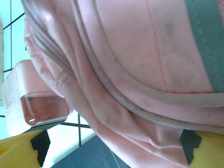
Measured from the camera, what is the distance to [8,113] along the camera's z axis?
161mm

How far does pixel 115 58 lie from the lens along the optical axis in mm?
92

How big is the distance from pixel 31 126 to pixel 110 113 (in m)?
0.09

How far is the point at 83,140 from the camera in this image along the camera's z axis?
0.17 metres

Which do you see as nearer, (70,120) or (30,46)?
(30,46)

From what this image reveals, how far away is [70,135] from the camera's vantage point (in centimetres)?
18.1

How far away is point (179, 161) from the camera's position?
0.283ft

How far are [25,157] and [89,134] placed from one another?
9.5 cm

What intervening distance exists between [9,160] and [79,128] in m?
0.11

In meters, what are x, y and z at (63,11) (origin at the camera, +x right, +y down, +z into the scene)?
(-0.040, -0.060, 0.111)

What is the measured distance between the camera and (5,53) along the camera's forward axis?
30.7cm

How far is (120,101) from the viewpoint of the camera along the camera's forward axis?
95 mm

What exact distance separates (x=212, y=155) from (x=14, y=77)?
18.2 centimetres

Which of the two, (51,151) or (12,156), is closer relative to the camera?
(12,156)

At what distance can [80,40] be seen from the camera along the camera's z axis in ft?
0.35

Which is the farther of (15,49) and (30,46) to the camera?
(15,49)

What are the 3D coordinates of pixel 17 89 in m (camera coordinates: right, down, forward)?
(-0.101, 0.005, 0.147)

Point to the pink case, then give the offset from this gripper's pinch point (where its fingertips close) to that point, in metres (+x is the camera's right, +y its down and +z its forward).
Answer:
(35, 94), offset (-0.083, -0.025, 0.052)
